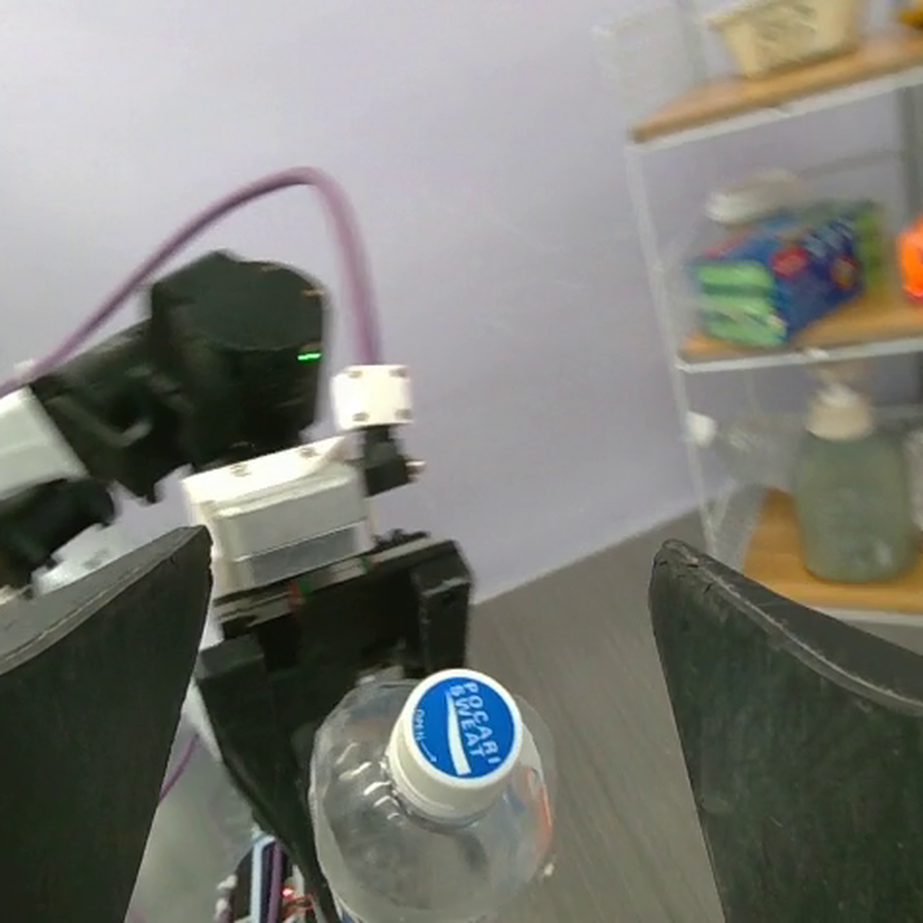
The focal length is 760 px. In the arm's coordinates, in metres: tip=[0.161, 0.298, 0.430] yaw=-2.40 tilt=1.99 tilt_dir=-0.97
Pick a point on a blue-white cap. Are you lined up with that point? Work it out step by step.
Blue-white cap: pixel (460, 731)
Where the gripper would land if lowered vertically: (499, 746)
Error right in the image ≈ -0.008 m
Error up in the image ≈ 0.003 m
Image right, in the arm's axes = (cos(yaw), sin(yaw)) = (cos(-2.40), sin(-2.40)) = (-0.737, -0.675)
Image up, in the arm's axes = (-sin(yaw), cos(yaw)) = (0.675, -0.737)
Move = error right × image right + error up × image up = -0.008 × (-0.737, -0.675) + 0.003 × (0.675, -0.737) = (0.008, 0.003) m
Goal = tip + move = (0.161, 0.298) + (0.008, 0.003) = (0.169, 0.301) m
Distance to move = √(0.008² + 0.003²) = 0.009 m
Lined up (within 0.02 m)? 0.009 < 0.02, so yes
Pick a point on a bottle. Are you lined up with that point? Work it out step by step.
Bottle: pixel (429, 793)
Where the gripper would land if lowered vertically: (499, 746)
Error right in the image ≈ -0.018 m
Error up in the image ≈ -0.004 m
Image right, in the arm's axes = (cos(yaw), sin(yaw)) = (cos(-2.40), sin(-2.40)) = (-0.737, -0.675)
Image up, in the arm's axes = (-sin(yaw), cos(yaw)) = (0.675, -0.737)
Move = error right × image right + error up × image up = -0.018 × (-0.737, -0.675) + (-0.004) × (0.675, -0.737) = (0.011, 0.015) m
Goal = tip + move = (0.161, 0.298) + (0.011, 0.015) = (0.172, 0.313) m
Distance to move = √(0.011² + 0.015²) = 0.019 m
Lined up (within 0.02 m)? 0.019 < 0.02, so yes
